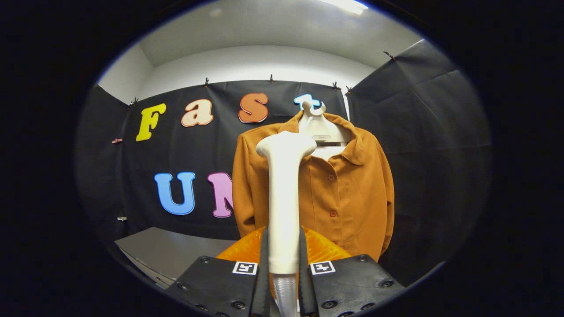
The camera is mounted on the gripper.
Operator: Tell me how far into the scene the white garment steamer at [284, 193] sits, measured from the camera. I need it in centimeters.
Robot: 13.6 centimeters
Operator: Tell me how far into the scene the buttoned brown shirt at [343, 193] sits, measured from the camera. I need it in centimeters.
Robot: 31.8 centimeters
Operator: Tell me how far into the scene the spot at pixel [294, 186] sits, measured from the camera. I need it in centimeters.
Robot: 14.4 centimeters
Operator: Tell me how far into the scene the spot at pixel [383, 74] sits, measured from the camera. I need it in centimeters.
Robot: 59.5 centimeters
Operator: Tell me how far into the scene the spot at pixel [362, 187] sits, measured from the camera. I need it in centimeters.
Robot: 32.4 centimeters
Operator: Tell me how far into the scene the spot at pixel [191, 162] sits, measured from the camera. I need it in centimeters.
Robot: 73.9 centimeters
